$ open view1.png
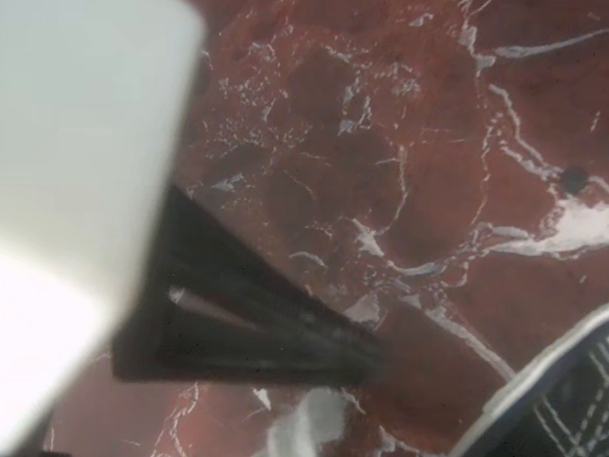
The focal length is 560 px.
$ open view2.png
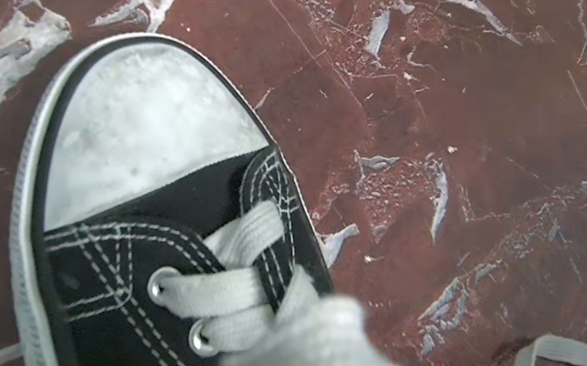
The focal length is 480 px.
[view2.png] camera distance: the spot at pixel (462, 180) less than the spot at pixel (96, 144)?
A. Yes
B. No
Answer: B
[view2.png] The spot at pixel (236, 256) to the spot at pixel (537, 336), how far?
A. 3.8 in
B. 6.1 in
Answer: B
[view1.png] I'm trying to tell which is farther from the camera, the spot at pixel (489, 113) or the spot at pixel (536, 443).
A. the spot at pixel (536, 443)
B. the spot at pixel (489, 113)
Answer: B
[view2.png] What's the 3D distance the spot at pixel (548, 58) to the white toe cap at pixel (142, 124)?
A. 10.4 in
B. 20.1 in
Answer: A
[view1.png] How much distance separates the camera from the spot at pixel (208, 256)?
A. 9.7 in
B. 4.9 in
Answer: B
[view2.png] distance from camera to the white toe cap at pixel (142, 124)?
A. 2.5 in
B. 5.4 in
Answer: B
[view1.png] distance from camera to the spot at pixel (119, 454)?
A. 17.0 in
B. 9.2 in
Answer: B
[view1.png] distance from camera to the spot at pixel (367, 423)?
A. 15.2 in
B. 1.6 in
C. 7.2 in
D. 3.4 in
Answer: C
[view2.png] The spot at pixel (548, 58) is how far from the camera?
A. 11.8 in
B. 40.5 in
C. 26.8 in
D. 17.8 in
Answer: A
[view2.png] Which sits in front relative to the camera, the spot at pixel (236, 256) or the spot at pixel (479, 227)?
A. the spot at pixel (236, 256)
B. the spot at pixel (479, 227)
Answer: A
